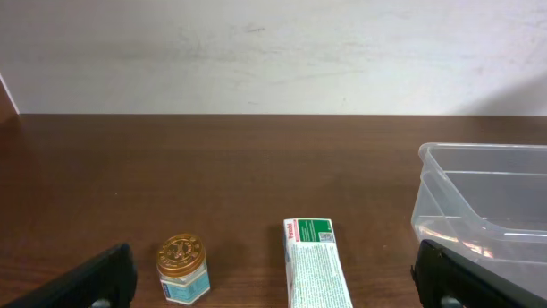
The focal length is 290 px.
Q: distance between the point at (459, 226) and the point at (328, 66) in cm?
Answer: roughly 41.9 cm
How do the point at (459, 226) and the point at (63, 41) compare, which is closer to the camera?
Answer: I'd say the point at (459, 226).
Please compute the straight-line distance between the point at (231, 144) and the point at (144, 81). Measure in cm.
Answer: Roughly 25.2 cm in a straight line.
which one is more distant the point at (157, 294) or the point at (172, 105)
Answer: I'd go with the point at (172, 105).
From the viewpoint of this shot, is the point at (231, 144) under 66 cm away? Answer yes or no.
Answer: Yes.
How far is it from the point at (157, 294) over to the point at (172, 105) in cm?
Answer: Somewhere around 44.6 cm.
What depth does the camera see the point at (328, 66) at in cm?
Answer: Roughly 58.1 cm.
